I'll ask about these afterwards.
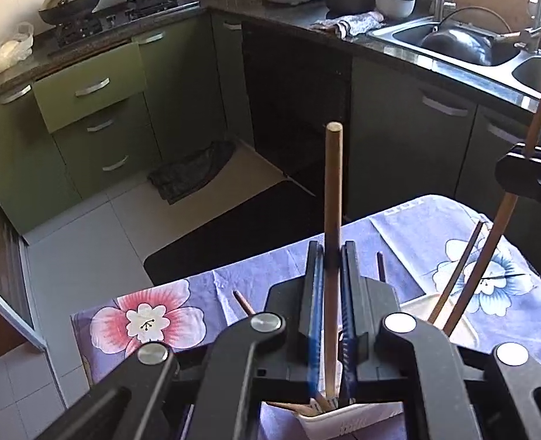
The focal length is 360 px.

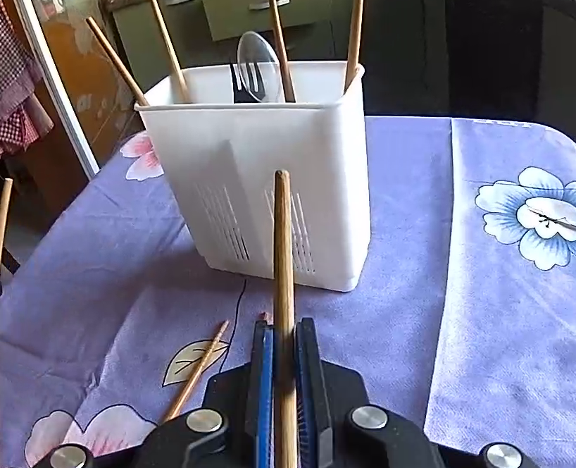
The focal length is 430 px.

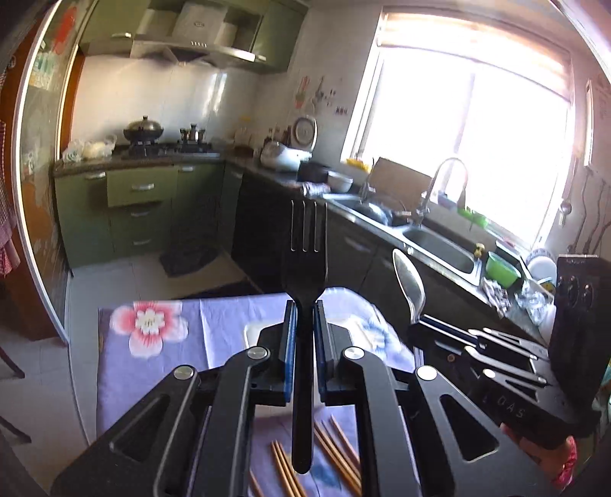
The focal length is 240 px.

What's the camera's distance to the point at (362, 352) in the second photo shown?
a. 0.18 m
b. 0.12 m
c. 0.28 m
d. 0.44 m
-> c. 0.28 m
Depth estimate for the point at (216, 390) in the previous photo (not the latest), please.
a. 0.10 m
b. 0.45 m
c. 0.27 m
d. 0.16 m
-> a. 0.10 m
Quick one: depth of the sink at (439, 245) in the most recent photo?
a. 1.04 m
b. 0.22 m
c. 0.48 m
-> a. 1.04 m
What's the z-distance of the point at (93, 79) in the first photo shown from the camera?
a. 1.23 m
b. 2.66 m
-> a. 1.23 m
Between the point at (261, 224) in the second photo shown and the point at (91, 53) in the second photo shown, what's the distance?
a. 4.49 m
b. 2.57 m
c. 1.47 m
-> c. 1.47 m
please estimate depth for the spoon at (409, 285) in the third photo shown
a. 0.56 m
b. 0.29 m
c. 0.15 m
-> c. 0.15 m
